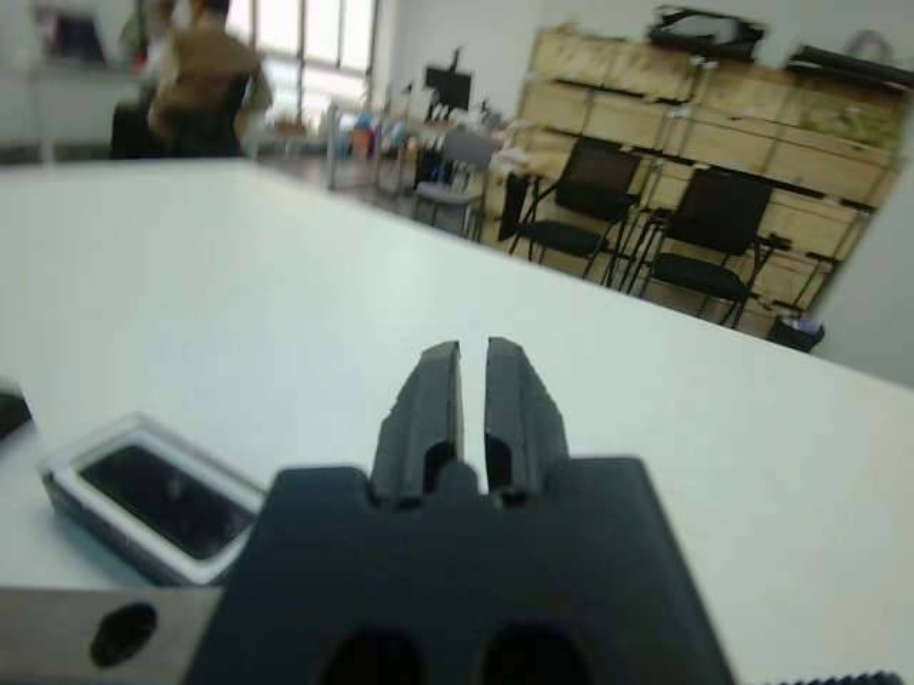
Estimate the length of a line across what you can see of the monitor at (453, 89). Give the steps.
Real size ≈ 38.5 cm
Opposite edges: (426, 85), (470, 92)
Size in the image = √((470 − 426)² + (92 − 85)²) = 45 px
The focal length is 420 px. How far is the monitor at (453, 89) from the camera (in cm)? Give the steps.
Distance = focal length × real size ÷ size in the image = 420 × 38.5 ÷ 45 = 359.3 cm
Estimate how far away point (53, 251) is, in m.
0.40
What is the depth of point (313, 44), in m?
4.27
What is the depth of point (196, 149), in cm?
210.7
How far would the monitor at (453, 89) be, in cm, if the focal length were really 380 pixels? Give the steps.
Distance = focal length × real size ÷ size in the image = 380 × 38.5 ÷ 45 = 325.1 cm
